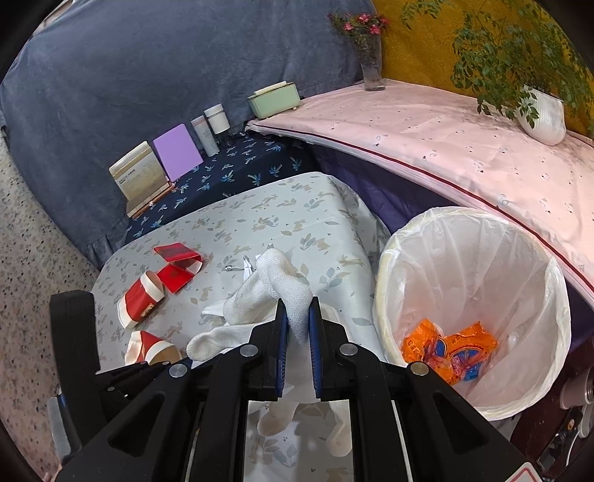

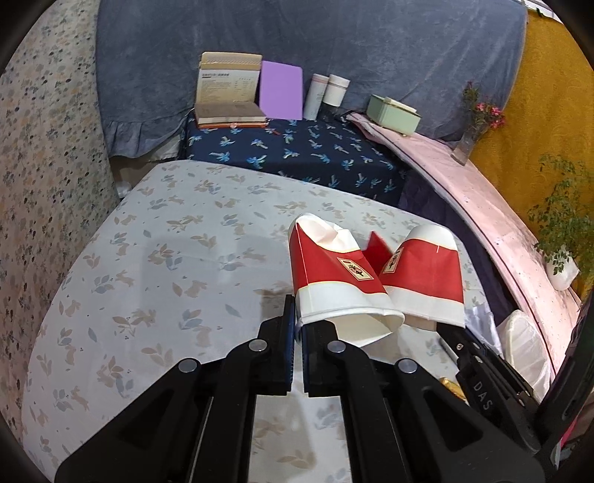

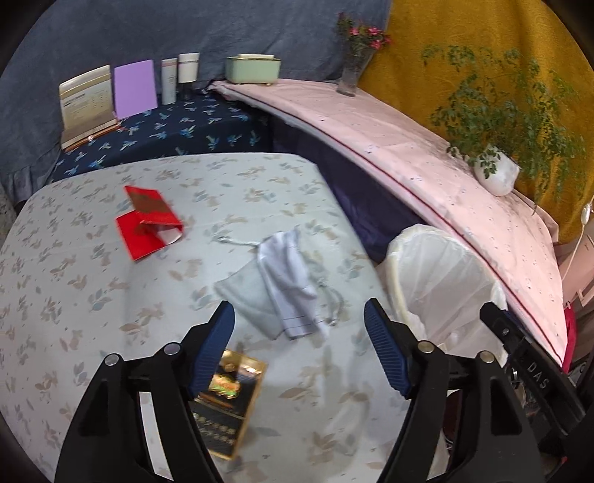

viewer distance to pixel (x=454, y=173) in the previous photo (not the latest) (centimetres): 70.6
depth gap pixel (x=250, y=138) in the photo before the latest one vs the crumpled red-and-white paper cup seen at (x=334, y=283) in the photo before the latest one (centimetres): 45.9
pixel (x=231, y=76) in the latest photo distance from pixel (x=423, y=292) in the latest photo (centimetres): 91.7
